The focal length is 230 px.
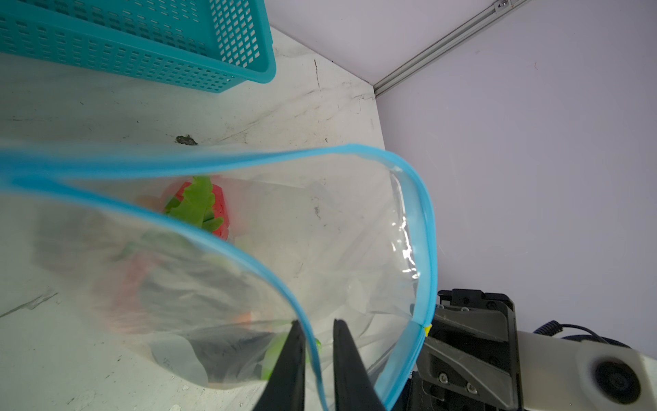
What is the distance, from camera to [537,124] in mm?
550

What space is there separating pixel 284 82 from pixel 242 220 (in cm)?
29.4

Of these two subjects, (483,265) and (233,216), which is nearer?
(233,216)

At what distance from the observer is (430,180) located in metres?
0.72

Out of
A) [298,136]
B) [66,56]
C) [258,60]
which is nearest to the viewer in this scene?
[66,56]

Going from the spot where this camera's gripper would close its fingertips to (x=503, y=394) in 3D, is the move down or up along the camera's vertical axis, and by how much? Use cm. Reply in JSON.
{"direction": "down", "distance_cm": 7.3}

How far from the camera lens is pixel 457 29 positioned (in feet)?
2.08

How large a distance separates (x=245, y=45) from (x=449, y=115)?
589 millimetres

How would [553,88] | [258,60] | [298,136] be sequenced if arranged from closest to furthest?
[258,60]
[298,136]
[553,88]

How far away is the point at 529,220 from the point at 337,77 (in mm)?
595

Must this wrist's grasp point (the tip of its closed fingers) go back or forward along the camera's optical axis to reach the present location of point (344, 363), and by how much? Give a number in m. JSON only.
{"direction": "back", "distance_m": 0.024}

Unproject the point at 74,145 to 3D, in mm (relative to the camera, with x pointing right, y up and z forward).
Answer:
(-267, 57, 247)

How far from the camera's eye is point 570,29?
50.8cm

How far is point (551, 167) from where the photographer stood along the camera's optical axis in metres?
0.54

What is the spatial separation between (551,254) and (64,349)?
846 millimetres

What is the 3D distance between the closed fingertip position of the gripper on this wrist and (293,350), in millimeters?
22

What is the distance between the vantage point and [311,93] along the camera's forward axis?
543 millimetres

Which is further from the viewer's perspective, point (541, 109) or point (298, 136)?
point (541, 109)

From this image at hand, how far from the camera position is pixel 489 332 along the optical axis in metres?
0.18

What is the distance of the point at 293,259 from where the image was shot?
1.341 feet

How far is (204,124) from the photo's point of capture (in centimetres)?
35.0

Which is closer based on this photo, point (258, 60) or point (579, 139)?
point (258, 60)

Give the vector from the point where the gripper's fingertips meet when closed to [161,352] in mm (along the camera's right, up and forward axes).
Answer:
(-184, -110, 171)

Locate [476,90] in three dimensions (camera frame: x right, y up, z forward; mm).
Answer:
(422, 285, 630)

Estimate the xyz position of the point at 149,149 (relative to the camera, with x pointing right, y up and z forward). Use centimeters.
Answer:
(-22.1, 6.4, 29.5)

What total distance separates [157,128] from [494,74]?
2.508 feet

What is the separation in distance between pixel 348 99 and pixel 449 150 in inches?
12.97
